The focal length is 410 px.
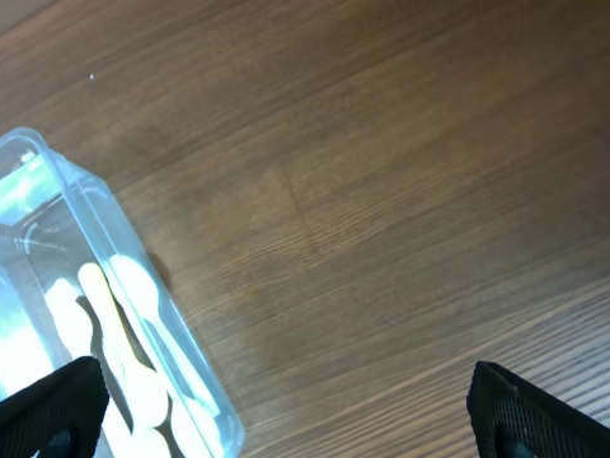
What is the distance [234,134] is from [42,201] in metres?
0.202

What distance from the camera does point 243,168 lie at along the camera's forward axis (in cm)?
38.6

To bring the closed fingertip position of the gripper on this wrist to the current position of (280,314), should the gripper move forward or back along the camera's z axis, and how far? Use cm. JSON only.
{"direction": "forward", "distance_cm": 26.9}

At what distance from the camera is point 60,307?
383 millimetres

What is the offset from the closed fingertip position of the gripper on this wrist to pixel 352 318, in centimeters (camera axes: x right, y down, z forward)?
(4.5, 4.2, 26.2)

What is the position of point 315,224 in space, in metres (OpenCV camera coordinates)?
(0.009, -0.004, 0.372)

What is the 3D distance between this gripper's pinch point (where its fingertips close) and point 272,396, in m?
0.283

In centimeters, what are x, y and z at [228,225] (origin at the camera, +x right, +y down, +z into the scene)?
(-7.2, -0.3, 38.0)

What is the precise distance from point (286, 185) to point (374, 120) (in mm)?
100

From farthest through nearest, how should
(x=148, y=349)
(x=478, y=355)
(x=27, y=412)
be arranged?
(x=148, y=349), (x=478, y=355), (x=27, y=412)

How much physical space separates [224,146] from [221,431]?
0.257m

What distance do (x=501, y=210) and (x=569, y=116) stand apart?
10.2 cm

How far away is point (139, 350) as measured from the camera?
366 millimetres

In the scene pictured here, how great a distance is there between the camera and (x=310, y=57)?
15.54 inches

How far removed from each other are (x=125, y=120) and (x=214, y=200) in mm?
128

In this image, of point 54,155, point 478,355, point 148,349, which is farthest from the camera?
point 148,349

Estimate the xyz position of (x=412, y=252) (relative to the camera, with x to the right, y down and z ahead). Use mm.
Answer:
(92, 20, 360)

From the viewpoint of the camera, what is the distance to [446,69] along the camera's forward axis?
380 millimetres

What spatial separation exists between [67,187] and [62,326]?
0.145m

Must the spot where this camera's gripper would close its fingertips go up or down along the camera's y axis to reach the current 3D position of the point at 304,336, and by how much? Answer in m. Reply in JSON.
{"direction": "down", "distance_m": 0.059}

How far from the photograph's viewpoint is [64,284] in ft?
1.268

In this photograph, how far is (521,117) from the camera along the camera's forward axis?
0.367 m

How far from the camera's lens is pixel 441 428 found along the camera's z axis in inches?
13.31

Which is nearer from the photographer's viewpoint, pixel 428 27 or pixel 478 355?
pixel 478 355

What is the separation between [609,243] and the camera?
1.132 ft

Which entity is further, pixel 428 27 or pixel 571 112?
pixel 428 27

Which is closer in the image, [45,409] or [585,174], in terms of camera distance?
[45,409]
